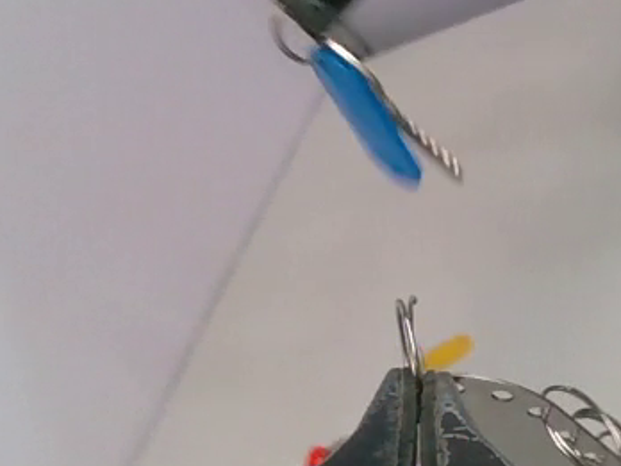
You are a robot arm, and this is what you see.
**Give me the depth of the spot at pixel x=468, y=431.
(A) 2.8 centimeters (B) 5.4 centimeters (C) 1.4 centimeters (D) 10.5 centimeters**
(D)

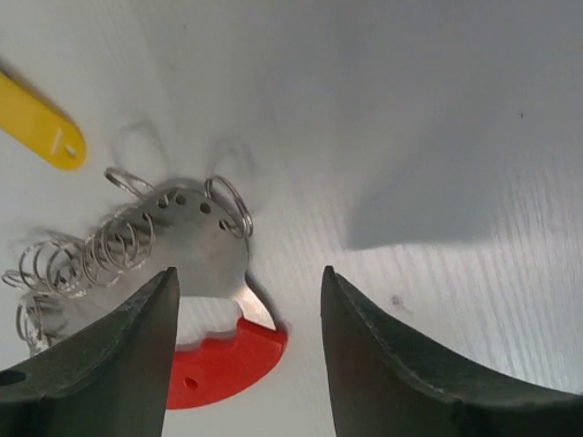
**Give me the depth of the spot at pixel x=90, y=408.
(A) 3.8 centimeters (B) 6.5 centimeters**
(B)

